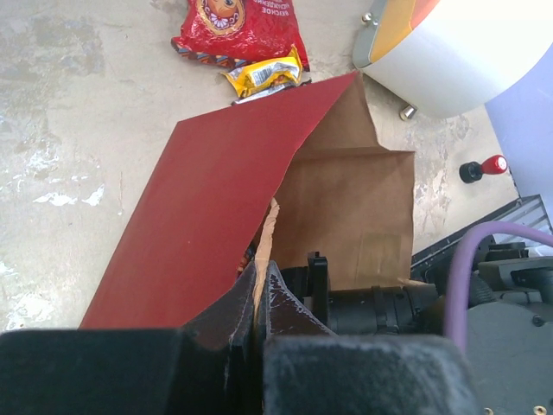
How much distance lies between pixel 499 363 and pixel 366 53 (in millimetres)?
477

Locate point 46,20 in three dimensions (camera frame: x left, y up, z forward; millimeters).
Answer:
(296, 239, 419)

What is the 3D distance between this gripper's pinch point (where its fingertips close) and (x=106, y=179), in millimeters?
347

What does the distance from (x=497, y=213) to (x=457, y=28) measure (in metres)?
0.435

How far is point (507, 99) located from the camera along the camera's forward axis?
2.395 ft

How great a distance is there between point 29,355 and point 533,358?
18.5 cm

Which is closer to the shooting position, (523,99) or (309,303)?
(309,303)

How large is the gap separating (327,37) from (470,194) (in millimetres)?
413

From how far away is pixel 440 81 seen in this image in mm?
480

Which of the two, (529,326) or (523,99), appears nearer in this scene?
(529,326)

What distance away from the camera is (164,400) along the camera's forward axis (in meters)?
0.031

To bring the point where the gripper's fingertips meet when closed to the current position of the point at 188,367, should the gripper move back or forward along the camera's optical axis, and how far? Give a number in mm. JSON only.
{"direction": "back", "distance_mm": 110}

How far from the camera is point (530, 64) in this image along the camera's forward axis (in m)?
0.433

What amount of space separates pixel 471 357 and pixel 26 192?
0.453m

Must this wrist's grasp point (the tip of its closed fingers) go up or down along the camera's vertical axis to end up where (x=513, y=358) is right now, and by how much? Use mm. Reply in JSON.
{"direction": "down", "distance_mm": 41}

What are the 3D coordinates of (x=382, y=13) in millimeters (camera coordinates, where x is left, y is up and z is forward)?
(-158, 307, 519)

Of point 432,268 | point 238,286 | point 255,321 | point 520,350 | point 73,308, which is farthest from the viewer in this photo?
point 432,268

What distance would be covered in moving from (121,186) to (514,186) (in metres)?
0.800

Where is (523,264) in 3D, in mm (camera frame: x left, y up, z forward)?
(-161, -36, 220)

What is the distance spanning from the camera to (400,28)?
17.39 inches

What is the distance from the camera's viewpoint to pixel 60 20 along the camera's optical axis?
42.6 centimetres

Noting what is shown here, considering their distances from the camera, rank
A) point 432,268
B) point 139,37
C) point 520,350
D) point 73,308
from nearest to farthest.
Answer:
point 520,350 < point 73,308 < point 139,37 < point 432,268

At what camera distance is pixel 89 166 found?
41.2 centimetres

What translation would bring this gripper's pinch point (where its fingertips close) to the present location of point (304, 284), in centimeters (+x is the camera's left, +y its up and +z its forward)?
(-2.7, -3.2, 11.3)

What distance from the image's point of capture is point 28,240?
14.80 inches

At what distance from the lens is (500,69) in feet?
1.448

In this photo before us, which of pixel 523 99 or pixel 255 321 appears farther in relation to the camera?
pixel 523 99
